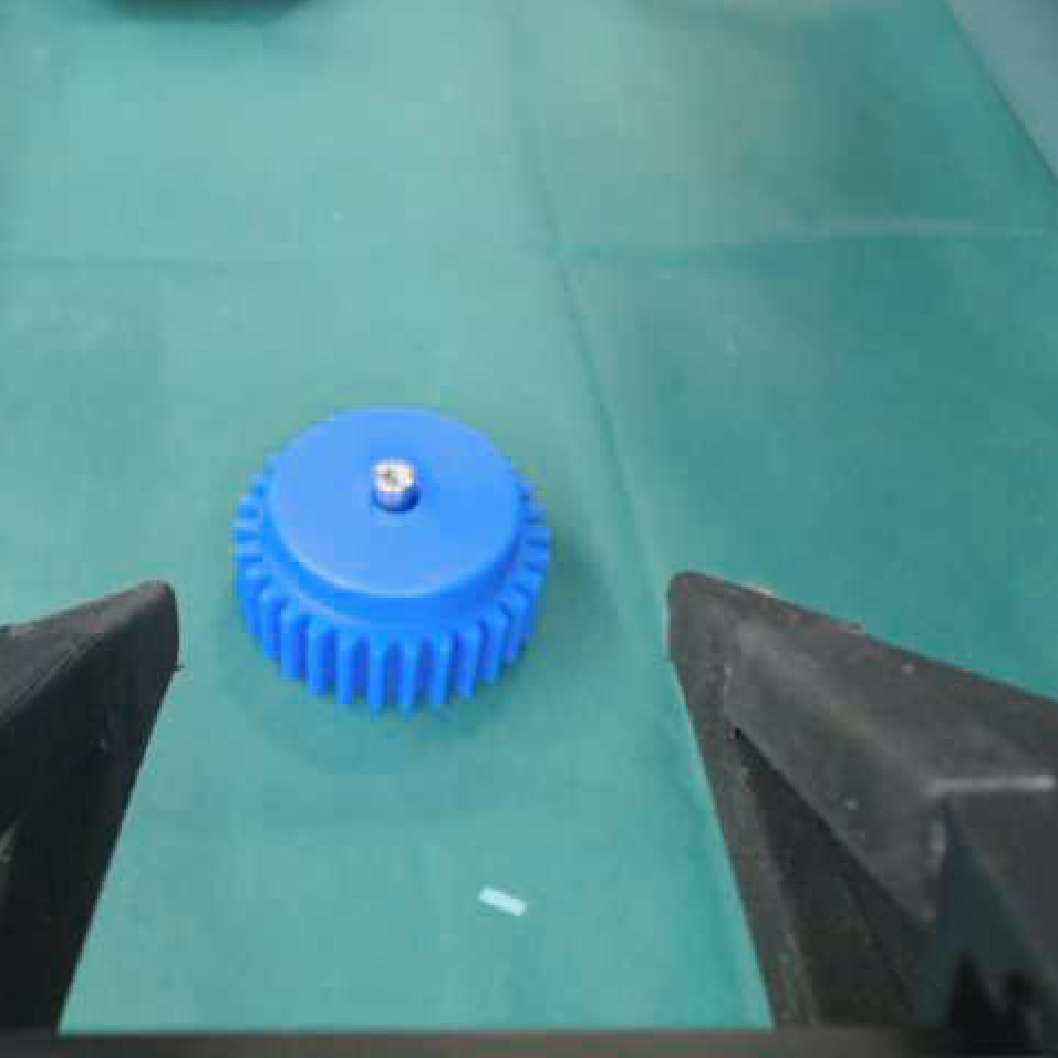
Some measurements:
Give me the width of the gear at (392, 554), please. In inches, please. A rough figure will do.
4
